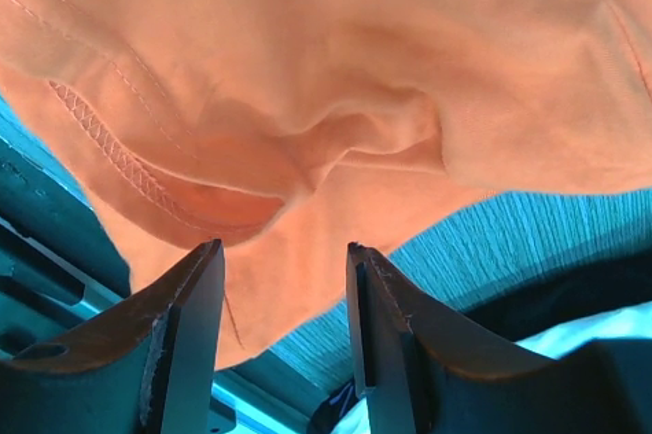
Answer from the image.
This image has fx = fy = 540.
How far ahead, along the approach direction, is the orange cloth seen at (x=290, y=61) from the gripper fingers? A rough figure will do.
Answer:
Estimated 5 centimeters.
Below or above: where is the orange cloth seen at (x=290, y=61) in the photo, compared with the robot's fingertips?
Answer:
In the photo, the orange cloth seen at (x=290, y=61) is above the robot's fingertips.
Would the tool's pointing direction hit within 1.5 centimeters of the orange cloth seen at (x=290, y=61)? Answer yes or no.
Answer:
No
